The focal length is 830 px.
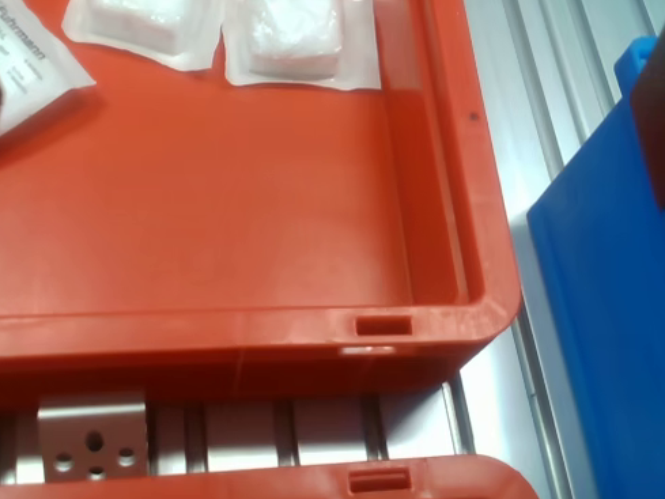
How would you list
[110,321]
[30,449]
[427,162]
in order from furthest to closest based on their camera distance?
[427,162] > [30,449] > [110,321]

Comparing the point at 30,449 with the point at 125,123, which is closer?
the point at 30,449

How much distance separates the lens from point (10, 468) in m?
0.35

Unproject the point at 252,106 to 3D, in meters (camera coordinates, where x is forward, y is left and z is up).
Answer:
(0.433, 0.042, 0.075)

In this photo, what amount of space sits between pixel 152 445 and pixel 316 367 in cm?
8.5

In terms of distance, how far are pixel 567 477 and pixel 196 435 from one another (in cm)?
16.7

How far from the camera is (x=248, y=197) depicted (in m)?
0.41

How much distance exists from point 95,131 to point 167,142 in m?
0.04

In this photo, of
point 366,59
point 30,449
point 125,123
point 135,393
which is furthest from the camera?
point 366,59

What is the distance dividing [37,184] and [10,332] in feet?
0.41

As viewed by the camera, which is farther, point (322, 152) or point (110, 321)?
point (322, 152)

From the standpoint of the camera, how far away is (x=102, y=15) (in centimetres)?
41.7

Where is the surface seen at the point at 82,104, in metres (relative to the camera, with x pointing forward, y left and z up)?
(0.417, 0.128, 0.074)

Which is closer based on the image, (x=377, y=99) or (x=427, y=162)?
(x=427, y=162)

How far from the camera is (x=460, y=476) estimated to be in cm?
29.4

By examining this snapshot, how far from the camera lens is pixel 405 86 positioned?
1.348ft

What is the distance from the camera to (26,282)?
0.38 meters

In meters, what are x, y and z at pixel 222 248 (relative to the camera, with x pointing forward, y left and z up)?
(0.399, 0.053, 0.001)

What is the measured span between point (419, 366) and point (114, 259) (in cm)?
15.1

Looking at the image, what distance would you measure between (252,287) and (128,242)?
0.06 metres

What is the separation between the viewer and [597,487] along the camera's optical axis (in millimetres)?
383

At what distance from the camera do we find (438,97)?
0.37 meters

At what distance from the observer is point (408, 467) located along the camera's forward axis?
293 mm
